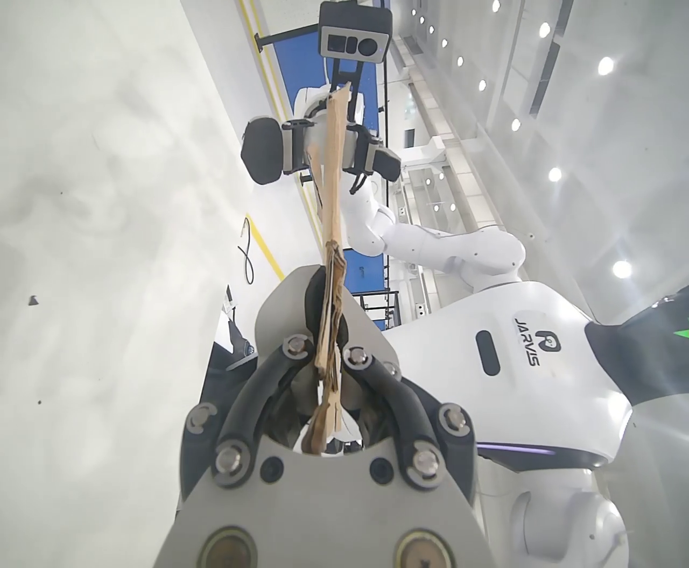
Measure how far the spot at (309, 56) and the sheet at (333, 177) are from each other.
distance from the spot at (309, 56) to the sheet at (333, 177) is roughly 3.06 m
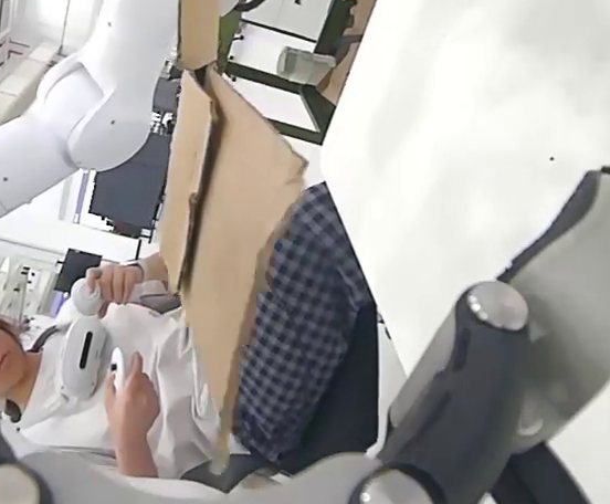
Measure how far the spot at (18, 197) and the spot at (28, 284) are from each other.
distance from the spot at (18, 197) to the spot at (28, 284) is roughly 5.33 m
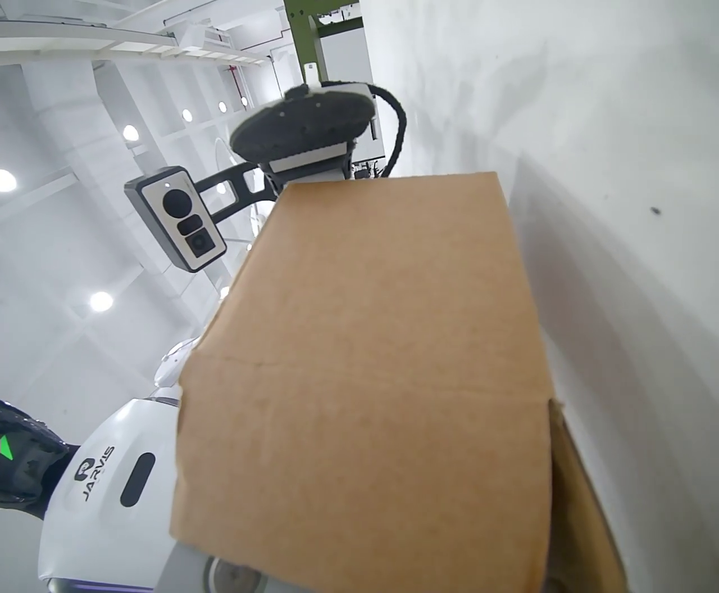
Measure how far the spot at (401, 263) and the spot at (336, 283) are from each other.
distance from the spot at (401, 263) to the spot at (336, 283) is roughly 0.02 m
